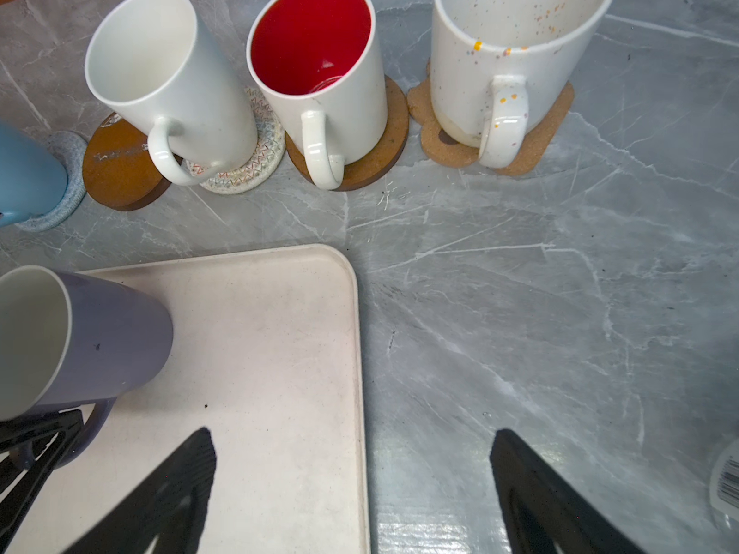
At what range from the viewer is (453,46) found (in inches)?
6.58

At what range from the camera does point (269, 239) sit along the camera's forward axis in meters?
0.269

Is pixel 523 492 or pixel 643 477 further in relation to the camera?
pixel 643 477

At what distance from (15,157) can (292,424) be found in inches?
12.89

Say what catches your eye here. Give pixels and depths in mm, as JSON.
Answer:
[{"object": "lavender cup", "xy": [106, 345], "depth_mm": 197}]

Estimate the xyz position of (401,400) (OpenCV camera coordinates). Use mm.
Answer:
(22, 83, 228)

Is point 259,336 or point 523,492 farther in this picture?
point 259,336

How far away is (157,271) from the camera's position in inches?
10.75

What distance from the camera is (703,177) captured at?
0.737 feet

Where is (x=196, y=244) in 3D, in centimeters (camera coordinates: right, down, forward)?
(-15.9, -2.8, 28.0)

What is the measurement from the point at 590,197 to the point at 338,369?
0.723 feet

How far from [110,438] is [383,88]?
13.34 inches

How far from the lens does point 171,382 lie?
0.254 m

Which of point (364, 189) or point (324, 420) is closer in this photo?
point (324, 420)

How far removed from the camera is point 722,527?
0.189 metres

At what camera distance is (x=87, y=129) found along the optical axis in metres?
0.330

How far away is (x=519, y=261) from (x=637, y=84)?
0.161 meters

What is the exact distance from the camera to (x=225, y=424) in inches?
9.47
